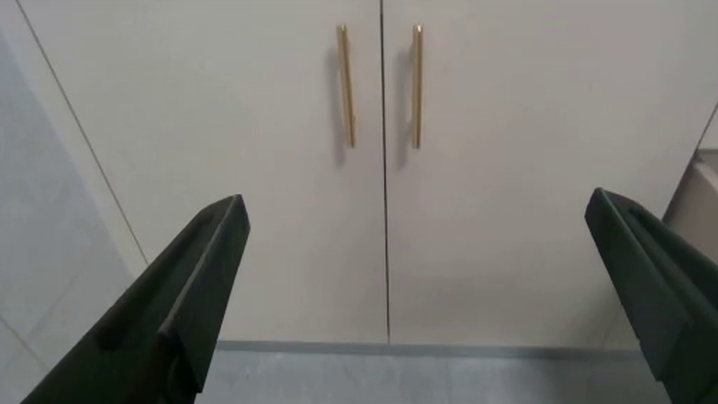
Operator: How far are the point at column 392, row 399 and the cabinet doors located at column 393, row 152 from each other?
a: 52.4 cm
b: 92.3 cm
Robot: a
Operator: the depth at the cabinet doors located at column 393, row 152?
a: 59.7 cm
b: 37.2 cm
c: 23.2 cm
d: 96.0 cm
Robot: a
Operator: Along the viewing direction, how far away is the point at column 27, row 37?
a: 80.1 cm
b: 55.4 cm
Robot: b
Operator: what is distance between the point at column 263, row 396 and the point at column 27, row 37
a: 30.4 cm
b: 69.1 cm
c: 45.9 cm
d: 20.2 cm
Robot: b
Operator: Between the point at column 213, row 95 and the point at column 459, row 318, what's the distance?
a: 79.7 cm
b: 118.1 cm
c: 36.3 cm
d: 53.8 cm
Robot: d
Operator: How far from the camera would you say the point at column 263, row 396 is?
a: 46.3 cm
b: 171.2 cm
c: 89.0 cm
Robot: c
